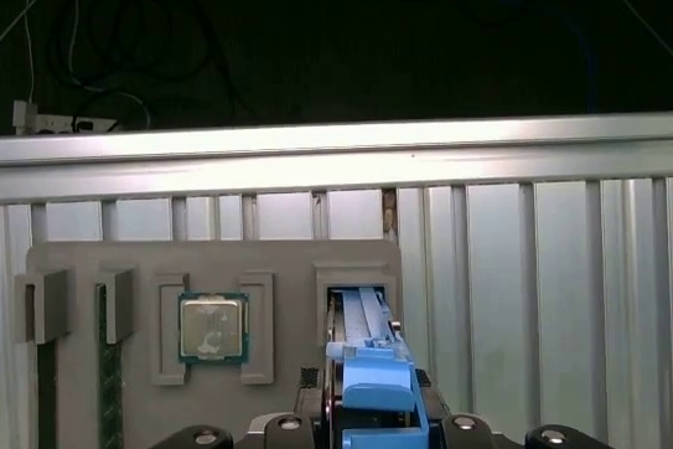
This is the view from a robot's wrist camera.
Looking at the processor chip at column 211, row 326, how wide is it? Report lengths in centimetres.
roughly 3.6cm
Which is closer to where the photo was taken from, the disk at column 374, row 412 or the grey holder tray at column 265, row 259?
the disk
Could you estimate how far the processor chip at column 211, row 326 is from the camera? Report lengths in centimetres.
roughly 25.8cm
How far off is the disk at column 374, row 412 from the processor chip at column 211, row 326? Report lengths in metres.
roughly 0.154m
